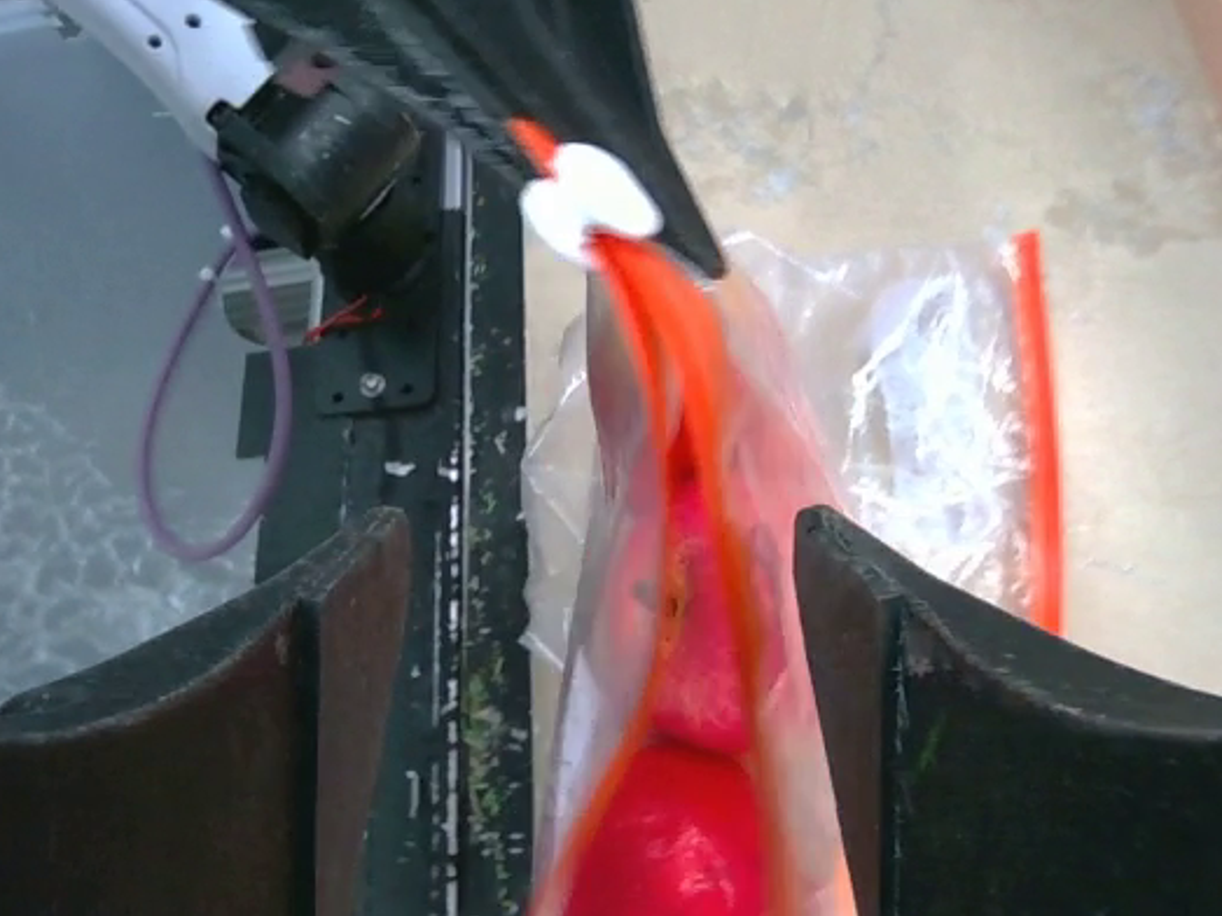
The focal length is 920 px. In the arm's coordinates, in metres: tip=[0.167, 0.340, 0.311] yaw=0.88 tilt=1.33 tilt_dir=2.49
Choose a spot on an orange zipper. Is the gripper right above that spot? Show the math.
Orange zipper: at (664, 370)
Where the gripper would land: (715, 726)
Error right in the picture ~ 0.014 m, after correcting for the viewing angle (in raw pixels, the point is left of the landing spot)
Error up in the picture ~ 0.010 m
Picture right, in the arm's axes = (cos(yaw), sin(yaw)) = (cos(0.88), sin(0.88)) = (0.637, 0.771)
Picture up, in the arm's axes = (-sin(yaw), cos(yaw)) = (-0.771, 0.637)
Move = error right * picture right + error up * picture up = 0.014 * (0.637, 0.771) + 0.010 * (-0.771, 0.637) = (0.001, 0.017) m
New position = tip + move = (0.167, 0.340) + (0.001, 0.017) = (0.168, 0.357) m
Distance to move = sqrt(0.001**2 + 0.017**2) = 0.017 m
Lined up (within 0.02 m)? 0.017 < 0.02, so yes
